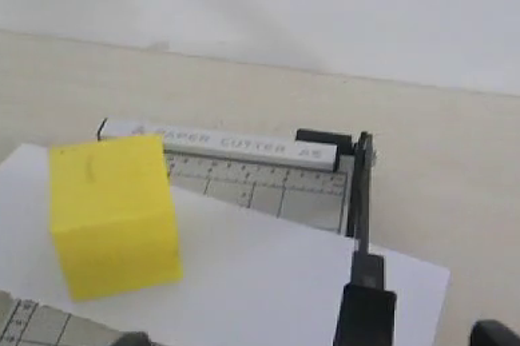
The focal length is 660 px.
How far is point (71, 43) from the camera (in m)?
0.60
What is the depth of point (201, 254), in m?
0.39
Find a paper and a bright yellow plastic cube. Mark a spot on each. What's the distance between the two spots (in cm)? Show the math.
Paper: at (253, 305), depth ≈ 37.0 cm
Bright yellow plastic cube: at (114, 230), depth ≈ 33.6 cm
Gap in the image plane ≈ 8.1 cm
Depth gap = 37.0 - 33.6 = 3.4 cm
Distance = sqrt(gap in the image plane^2 + depth gap^2) = sqrt(8.1^2 + 3.4^2) = 8.8 cm
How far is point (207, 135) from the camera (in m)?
0.45
